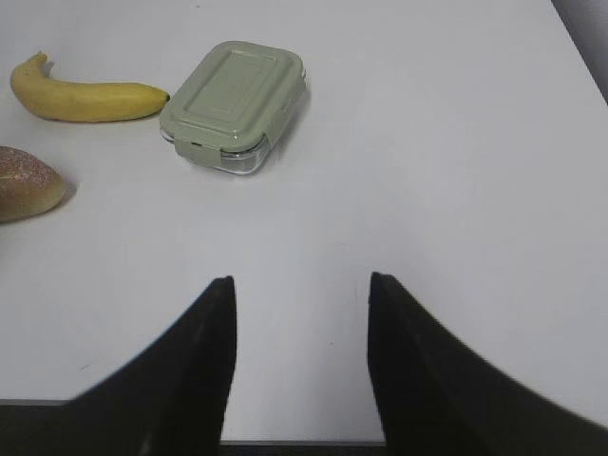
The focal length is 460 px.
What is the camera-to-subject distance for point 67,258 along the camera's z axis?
40.2cm

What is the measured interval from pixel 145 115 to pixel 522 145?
1.236 ft

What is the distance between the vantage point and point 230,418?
12.60 inches

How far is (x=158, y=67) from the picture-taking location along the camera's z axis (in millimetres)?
541

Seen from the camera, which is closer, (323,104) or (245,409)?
(245,409)

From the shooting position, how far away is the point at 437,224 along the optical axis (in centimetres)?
39.7

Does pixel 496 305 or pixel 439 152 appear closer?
pixel 496 305

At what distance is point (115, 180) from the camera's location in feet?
1.473

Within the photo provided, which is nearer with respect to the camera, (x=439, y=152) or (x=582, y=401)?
(x=582, y=401)

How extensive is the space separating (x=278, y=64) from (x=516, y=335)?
30.9 centimetres

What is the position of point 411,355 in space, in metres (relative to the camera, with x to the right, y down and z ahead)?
(0.019, 0.026, 0.084)

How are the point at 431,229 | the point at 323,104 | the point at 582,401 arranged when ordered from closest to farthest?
1. the point at 582,401
2. the point at 431,229
3. the point at 323,104

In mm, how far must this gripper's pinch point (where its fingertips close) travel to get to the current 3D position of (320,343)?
236

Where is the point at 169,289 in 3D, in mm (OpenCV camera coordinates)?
(-111, 64, 379)

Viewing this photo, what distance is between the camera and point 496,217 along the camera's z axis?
397 mm

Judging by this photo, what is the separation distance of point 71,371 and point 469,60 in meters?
0.480

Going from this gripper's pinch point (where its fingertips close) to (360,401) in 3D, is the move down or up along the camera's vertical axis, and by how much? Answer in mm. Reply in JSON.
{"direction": "down", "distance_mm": 105}

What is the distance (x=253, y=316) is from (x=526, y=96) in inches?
13.77

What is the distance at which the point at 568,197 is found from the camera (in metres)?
0.404

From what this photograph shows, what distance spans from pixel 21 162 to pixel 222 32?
0.931 feet

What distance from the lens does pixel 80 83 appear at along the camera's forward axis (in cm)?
48.8

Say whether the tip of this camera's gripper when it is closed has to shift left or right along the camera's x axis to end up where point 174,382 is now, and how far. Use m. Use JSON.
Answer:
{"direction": "left", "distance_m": 0.020}

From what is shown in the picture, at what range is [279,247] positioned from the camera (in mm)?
394

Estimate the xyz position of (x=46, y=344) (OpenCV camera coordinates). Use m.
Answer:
(-0.198, 0.102, 0.359)

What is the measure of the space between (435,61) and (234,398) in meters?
0.401

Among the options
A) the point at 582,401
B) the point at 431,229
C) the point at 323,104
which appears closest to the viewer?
the point at 582,401

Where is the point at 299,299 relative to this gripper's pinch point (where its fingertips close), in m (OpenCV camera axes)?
(-0.004, 0.045, 0.245)
